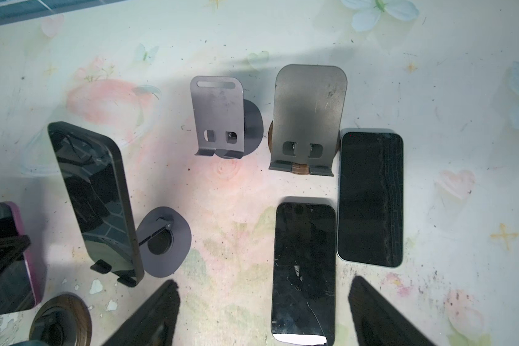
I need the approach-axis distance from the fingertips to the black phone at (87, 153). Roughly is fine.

About 3 inches.

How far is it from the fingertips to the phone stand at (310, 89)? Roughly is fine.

About 7 inches.

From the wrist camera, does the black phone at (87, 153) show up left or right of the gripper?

Left.

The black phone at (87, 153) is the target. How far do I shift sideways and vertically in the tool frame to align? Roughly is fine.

5 inches to the left, 1 inch up.

